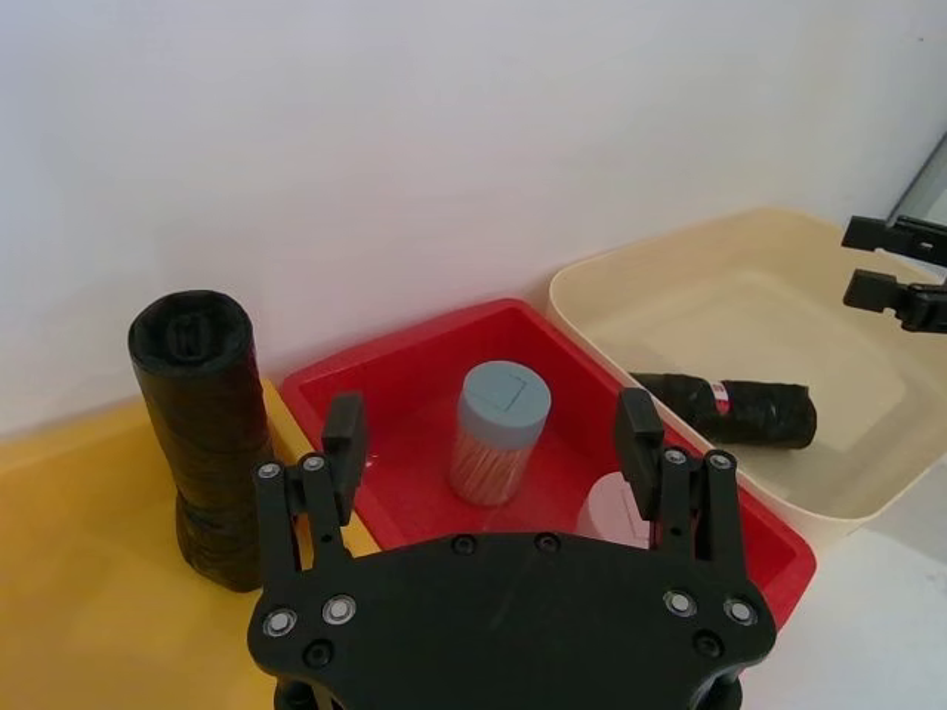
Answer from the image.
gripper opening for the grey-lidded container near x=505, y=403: 0.044 m
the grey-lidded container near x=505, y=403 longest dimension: 0.091 m
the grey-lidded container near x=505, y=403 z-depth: 0.322 m
